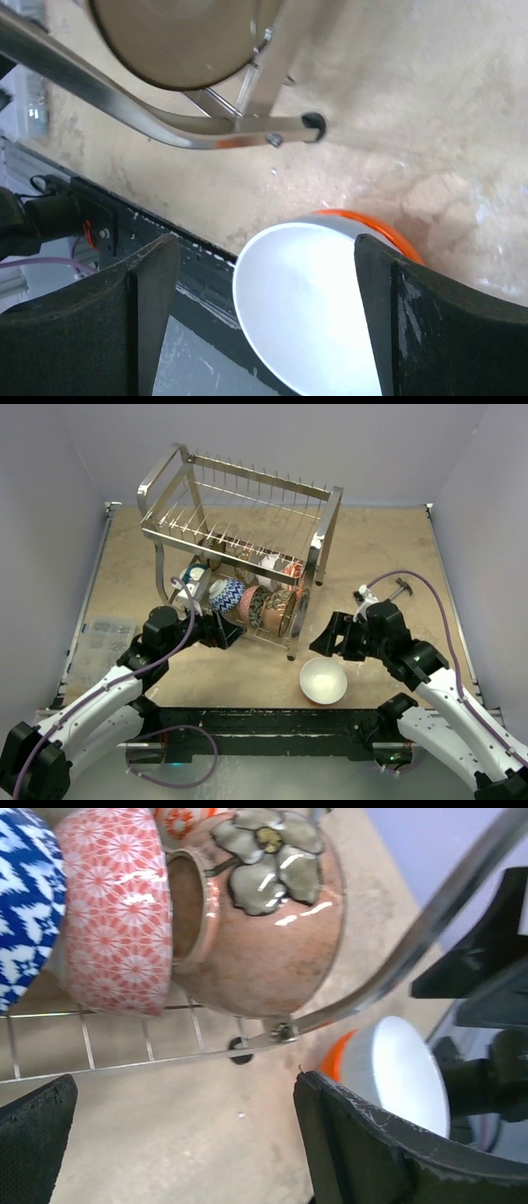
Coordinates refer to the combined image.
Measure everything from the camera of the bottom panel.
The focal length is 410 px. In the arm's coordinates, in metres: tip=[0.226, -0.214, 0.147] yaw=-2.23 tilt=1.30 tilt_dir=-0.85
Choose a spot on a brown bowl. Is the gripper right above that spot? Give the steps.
Brown bowl: at (261, 942)
Going straight down, the gripper lands at: (74, 1125)
Error right in the picture ≈ 0.038 m
Error up in the picture ≈ 0.075 m
Picture right, in the arm's axes = (cos(yaw), sin(yaw)) = (cos(-2.23), sin(-2.23)) = (-0.612, -0.790)
Picture up, in the arm's axes = (-sin(yaw), cos(yaw)) = (0.790, -0.612)
Move = error right × picture right + error up × picture up = 0.038 × (-0.612, -0.790) + 0.075 × (0.790, -0.612) = (0.036, -0.076) m
New position = tip + move = (0.226, -0.214) + (0.036, -0.076) = (0.262, -0.290) m
Length of the move = √(0.036² + (-0.076)²) = 0.084 m
Lined up (within 0.02 m)? 0.084 ≥ 0.02, so no
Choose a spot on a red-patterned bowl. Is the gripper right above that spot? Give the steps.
Red-patterned bowl: at (114, 905)
Going straight down, the gripper lands at: (74, 1125)
Error right in the picture ≈ -0.034 m, ignoring height (the point only appears right of the landing spot because of the viewpoint)
Error up in the picture ≈ 0.068 m
Picture right, in the arm's axes = (cos(yaw), sin(yaw)) = (cos(-2.23), sin(-2.23)) = (-0.612, -0.790)
Picture up, in the arm's axes = (-sin(yaw), cos(yaw)) = (0.790, -0.612)
Move = error right × picture right + error up × picture up = -0.034 × (-0.612, -0.790) + 0.068 × (0.790, -0.612) = (0.075, -0.015) m
New position = tip + move = (0.226, -0.214) + (0.075, -0.015) = (0.301, -0.229) m
Length of the move = √(0.075² + (-0.015)²) = 0.076 m
Lined up (within 0.02 m)? 0.076 ≥ 0.02, so no
